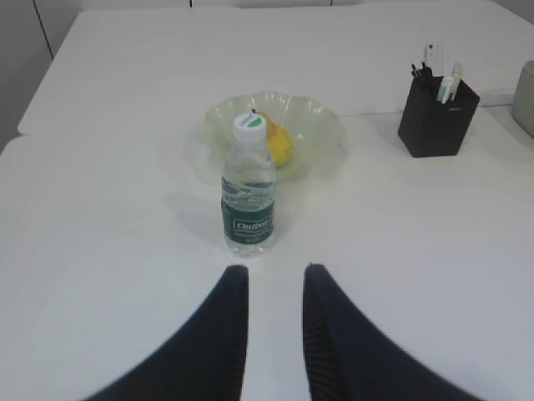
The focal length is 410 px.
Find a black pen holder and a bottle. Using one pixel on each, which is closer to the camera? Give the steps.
Black pen holder: at (432, 129), depth ≈ 61.1 cm
Bottle: at (249, 173), depth ≈ 40.6 cm
Depths: 40.6 < 61.1
Answer: bottle
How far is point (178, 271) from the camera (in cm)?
47.5
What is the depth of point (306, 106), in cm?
67.3
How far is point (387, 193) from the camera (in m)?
0.583
